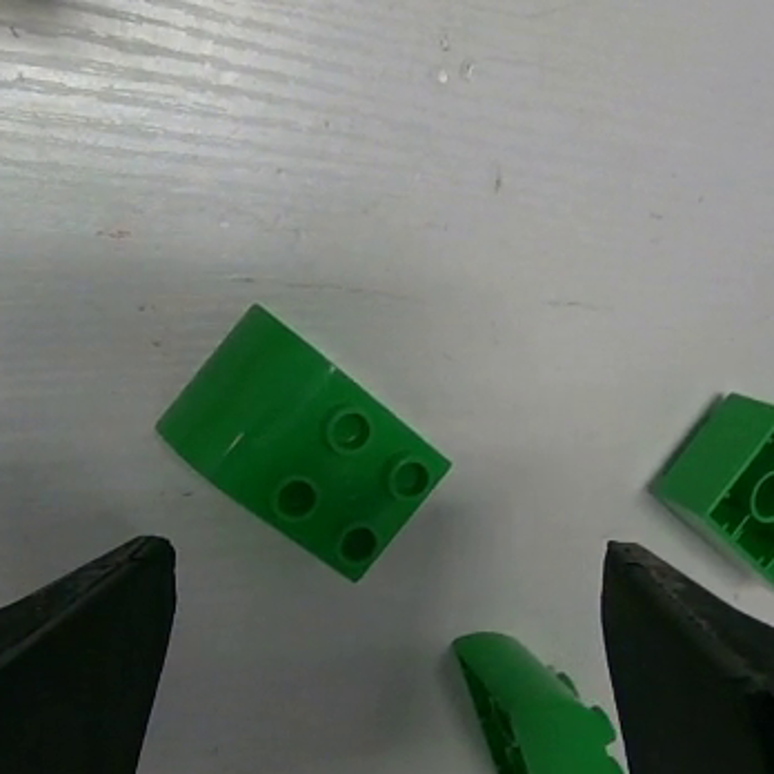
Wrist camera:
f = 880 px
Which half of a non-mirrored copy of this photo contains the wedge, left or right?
right

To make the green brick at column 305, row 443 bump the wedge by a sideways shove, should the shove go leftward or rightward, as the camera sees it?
rightward

